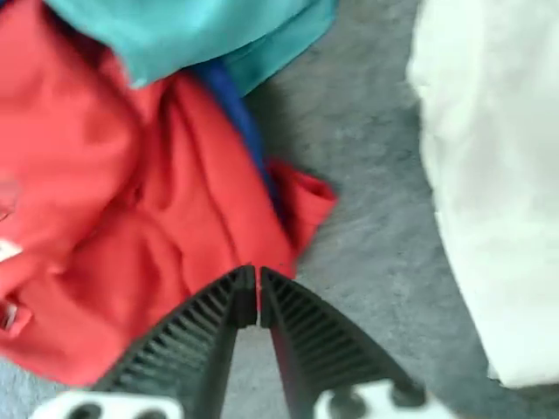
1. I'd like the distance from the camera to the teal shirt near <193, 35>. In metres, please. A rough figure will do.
0.16
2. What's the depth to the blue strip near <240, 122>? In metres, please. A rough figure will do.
0.20
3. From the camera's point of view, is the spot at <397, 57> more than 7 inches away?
Yep
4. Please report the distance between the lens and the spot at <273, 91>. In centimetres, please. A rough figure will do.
24
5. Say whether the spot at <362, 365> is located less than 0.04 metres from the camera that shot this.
Nope
